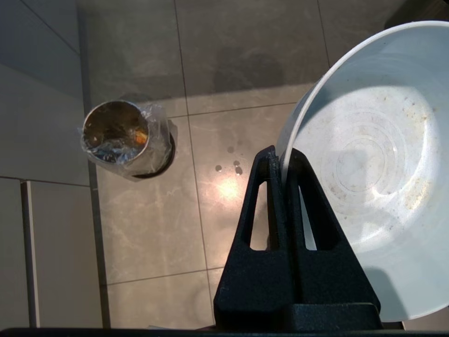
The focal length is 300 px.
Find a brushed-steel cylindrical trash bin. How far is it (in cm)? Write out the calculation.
Pixel: (127, 142)
Edge pixels: (123, 175), (133, 104)
Size in the image = √((133 - 123)² + (175 - 104)²) = 72 px
Real size ≈ 21.7 cm
Distance = focal length × real size / size in the image = 300 × 21.7 / 72 = 90.4 cm
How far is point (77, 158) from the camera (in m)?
0.980
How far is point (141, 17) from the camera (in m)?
1.198
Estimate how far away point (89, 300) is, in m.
0.940
